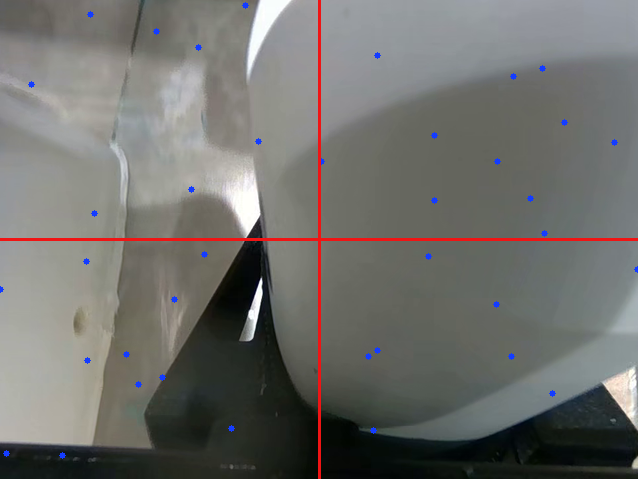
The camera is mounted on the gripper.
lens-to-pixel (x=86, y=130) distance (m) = 0.34
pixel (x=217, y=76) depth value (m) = 0.36
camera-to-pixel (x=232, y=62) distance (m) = 0.36
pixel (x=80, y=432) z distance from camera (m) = 0.28
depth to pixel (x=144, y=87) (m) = 0.35
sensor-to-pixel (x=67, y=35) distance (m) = 0.35
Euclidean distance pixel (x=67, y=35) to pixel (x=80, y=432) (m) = 0.31
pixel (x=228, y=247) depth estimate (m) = 0.33
